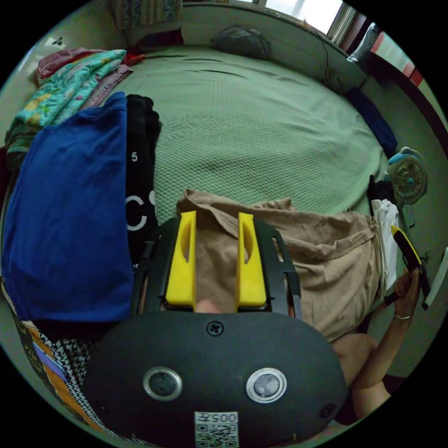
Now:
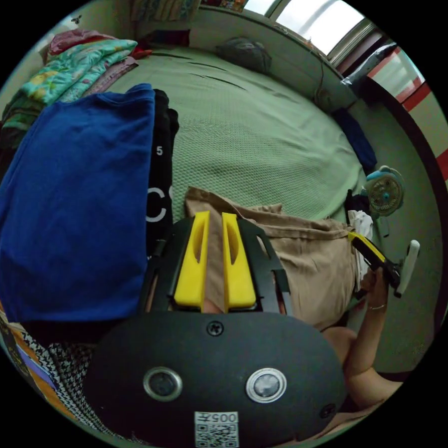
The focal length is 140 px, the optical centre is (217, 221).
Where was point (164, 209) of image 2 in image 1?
[144, 216]
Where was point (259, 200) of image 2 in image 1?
[264, 195]
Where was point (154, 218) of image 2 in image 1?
[135, 227]
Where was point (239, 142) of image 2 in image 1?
[237, 132]
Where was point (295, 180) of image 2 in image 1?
[308, 168]
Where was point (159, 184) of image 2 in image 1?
[137, 191]
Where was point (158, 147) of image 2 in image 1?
[133, 154]
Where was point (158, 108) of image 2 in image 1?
[132, 114]
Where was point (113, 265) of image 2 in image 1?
[100, 272]
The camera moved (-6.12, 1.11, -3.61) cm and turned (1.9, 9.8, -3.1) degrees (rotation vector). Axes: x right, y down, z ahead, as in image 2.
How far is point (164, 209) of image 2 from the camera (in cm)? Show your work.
In image 1: (144, 216)
Lens distortion: too large to triangulate
Depth ≈ 22.1 cm
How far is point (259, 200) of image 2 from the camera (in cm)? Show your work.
In image 1: (264, 195)
Lens distortion: small
Corrected for the turn = (264, 195) rotated by (-1.9, -9.8, 3.1) degrees = (240, 203)
Disparity in x = 240 - 259 = -19 px
Pixels from centre = 240 - 217 = 23 px
Depth = (focal length × move right - pixels from centre × move ahead) / disparity = (140 × (-6.12) - 23 × (-3.61)) / (-19) = (-856.8 - (-83.03)) / (-19) = -773.77 / (-19) = 40.7 cm
